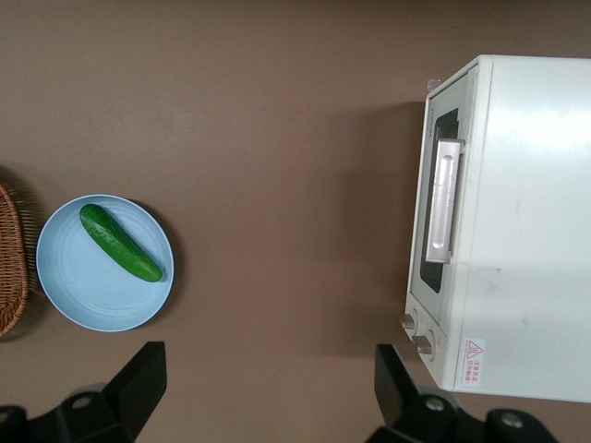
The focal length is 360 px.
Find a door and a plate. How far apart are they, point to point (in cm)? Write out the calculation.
Door: at (434, 242), depth ~ 39.3 cm
Plate: at (83, 286), depth ~ 59.1 cm
Difference across the image ~ 51.8 cm
Depth difference = 59.1 - 39.3 = 19.8 cm
Total distance = sqrt(difference across the image**2 + depth difference**2) = sqrt(51.8**2 + 19.8**2) = 55.5 cm
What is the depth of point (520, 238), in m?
0.370
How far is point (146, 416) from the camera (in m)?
0.119
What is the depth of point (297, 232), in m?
0.581
